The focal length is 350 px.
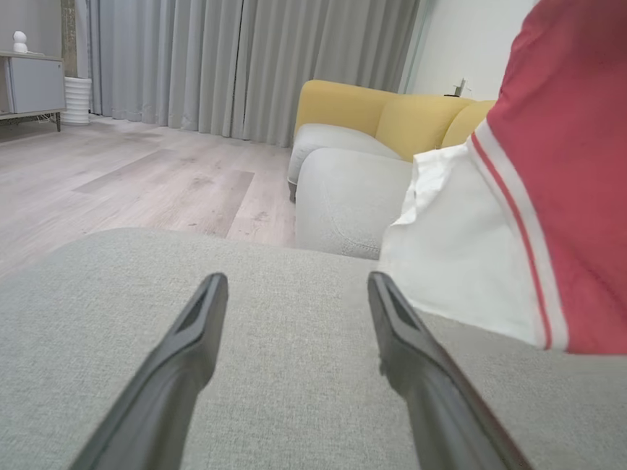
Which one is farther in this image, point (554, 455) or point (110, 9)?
point (110, 9)

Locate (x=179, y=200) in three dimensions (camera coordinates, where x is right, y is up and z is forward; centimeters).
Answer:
(-62.5, 16.1, 164.0)

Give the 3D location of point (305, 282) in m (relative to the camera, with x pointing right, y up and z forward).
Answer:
(-0.008, -0.052, 0.384)

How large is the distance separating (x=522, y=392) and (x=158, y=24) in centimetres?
397.9

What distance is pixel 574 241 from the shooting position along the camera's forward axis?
211 millimetres

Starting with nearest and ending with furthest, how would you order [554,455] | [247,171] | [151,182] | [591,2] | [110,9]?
[591,2] → [554,455] → [151,182] → [247,171] → [110,9]

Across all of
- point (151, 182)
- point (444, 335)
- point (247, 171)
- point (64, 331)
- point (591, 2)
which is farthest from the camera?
point (247, 171)

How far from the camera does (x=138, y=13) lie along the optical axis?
3222 millimetres

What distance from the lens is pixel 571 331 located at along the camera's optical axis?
21.3 centimetres

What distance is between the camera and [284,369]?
10.03 inches

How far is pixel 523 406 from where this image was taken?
260mm

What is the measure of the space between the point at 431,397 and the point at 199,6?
3.959 m

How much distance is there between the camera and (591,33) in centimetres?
19.3

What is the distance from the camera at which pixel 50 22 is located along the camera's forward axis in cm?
261.0

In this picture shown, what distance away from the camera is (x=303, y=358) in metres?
0.268

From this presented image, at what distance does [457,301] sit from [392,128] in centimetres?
234.7

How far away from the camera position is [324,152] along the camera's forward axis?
1507 mm

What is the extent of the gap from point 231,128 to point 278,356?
144.93 inches

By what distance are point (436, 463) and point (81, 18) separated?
4208mm

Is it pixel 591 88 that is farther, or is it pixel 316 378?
pixel 316 378

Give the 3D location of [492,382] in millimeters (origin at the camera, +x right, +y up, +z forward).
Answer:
(143, -118, 277)

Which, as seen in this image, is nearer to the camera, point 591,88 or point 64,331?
point 591,88

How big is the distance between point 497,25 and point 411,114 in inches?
24.32
